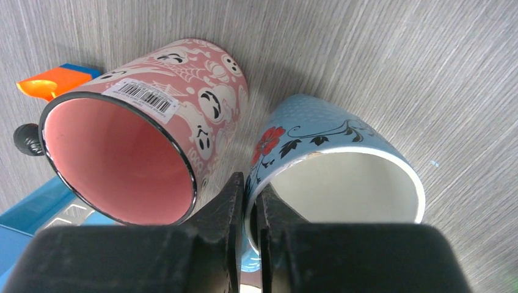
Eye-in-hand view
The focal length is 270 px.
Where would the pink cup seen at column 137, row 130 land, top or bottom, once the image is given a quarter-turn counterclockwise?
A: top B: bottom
B

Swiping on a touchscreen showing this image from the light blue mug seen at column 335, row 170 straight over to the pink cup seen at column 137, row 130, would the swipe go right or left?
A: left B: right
A

